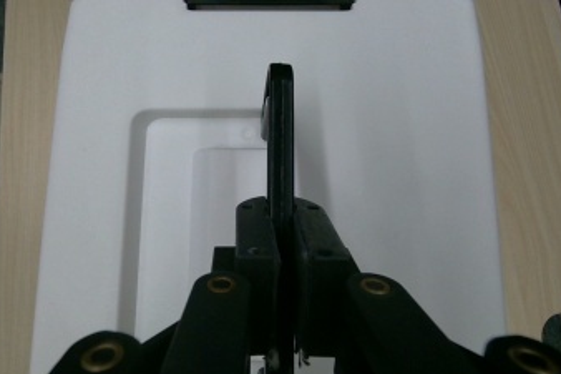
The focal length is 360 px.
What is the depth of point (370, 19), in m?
0.13
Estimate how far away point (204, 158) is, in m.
0.13
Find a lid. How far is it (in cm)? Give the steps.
Pixel: (387, 125)
Endpoints: (48, 194), (490, 159)
Size in the image = √((490 − 48)² + (194 − 159)²) = 443 px
True size ≈ 14.9 cm
Depth = focal length × true size ÷ size in the image = 360 × 14.9 ÷ 443 = 12.1 cm
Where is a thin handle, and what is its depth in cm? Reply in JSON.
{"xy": [279, 125], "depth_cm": 9.2}
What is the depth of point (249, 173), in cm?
12.5
